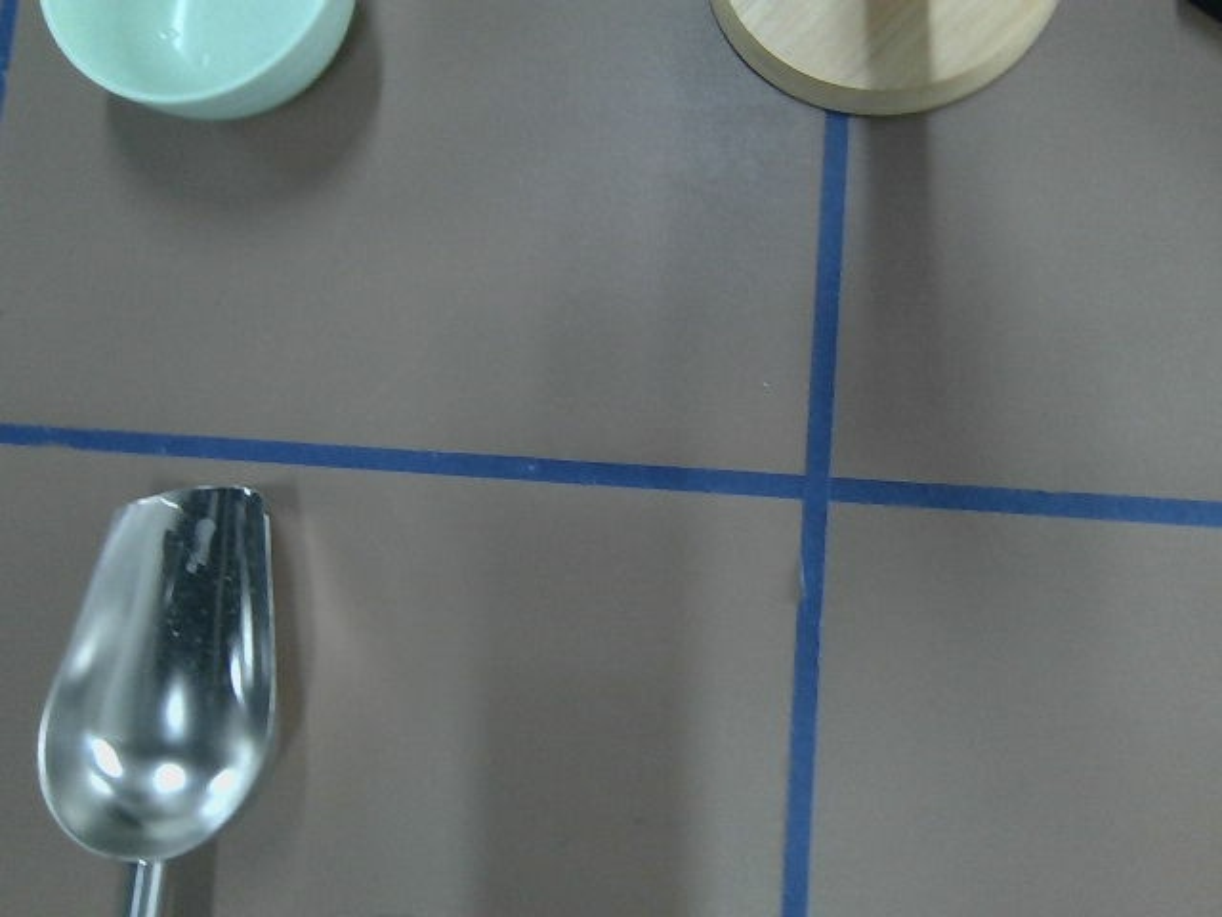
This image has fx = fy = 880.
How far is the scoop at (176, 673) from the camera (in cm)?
34.5
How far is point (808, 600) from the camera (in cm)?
35.6
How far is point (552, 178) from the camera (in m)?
0.387
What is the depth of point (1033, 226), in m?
0.359
